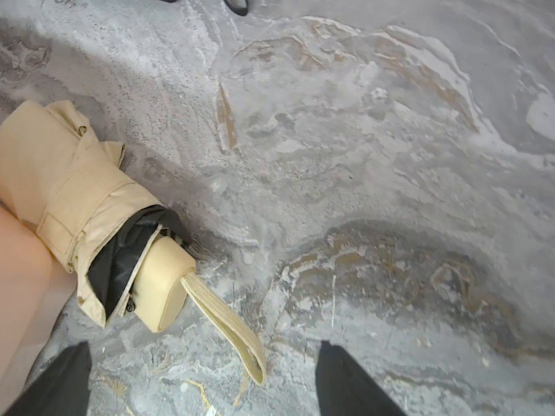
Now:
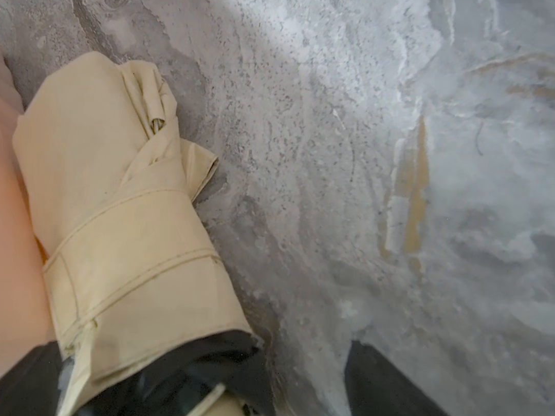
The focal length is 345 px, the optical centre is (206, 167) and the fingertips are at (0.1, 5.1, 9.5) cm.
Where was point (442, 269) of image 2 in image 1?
[248, 147]
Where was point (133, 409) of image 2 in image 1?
[119, 255]
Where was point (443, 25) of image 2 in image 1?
[216, 39]
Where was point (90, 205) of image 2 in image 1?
[59, 178]
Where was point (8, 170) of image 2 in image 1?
out of view
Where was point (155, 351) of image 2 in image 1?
[119, 225]
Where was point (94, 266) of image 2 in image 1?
[73, 205]
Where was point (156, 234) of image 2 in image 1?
[103, 177]
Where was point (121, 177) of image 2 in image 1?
[72, 159]
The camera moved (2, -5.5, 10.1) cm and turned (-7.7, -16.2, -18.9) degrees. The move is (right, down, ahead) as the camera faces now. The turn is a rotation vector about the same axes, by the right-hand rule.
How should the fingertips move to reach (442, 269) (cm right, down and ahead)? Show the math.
In image 1: (248, 147)
Lens distortion: small
Corrected for the turn = (248, 147) rotated by (7.7, 16.2, 18.9) degrees = (366, 130)
Disparity in y = 130 - 269 = -139 px
Pixels from centre = 130 - 167 = -37 px
Depth = (focal length * move down - pixels from centre * move ahead) / disparity = (345 * (-5.5) - (-37) * 10.1) / (-139) = (-1897.5 - (-373.7)) / (-139) = -1523.8 / (-139) = 11.0 cm
Right of the camera ~ 7.6 cm
Down from the camera ~ 3.1 cm
Offset = (right, down, depth) - fingertips = (7.6, 3.1, 11.0) - (0.1, 5.1, 9.5) = (7.5, -2.0, 1.5) cm
If I closed now, would that point be between the fingertips? no
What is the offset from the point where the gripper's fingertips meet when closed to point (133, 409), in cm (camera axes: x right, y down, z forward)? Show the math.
In image 1: (119, 255)
Lens distortion: small
Corrected for the turn = (119, 255) rotated by (7.7, 16.2, 18.9) degrees = (203, 190)
Disparity in y = 190 - 409 = -219 px
Pixels from centre = 190 - 167 = 23 px
Depth = (focal length * move down - pixels from centre * move ahead) / disparity = (345 * (-5.5) - 23 * 10.1) / (-219) = (-1897.5 - 232.3) / (-219) = -2129.8 / (-219) = 9.7 cm
Right of the camera ~ -2.0 cm
Down from the camera ~ 6.4 cm
Offset = (right, down, depth) - fingertips = (-2.0, 6.4, 9.7) - (0.1, 5.1, 9.5) = (-2.1, 1.3, 0.2) cm
If I closed now, would that point be between the fingertips? maybe
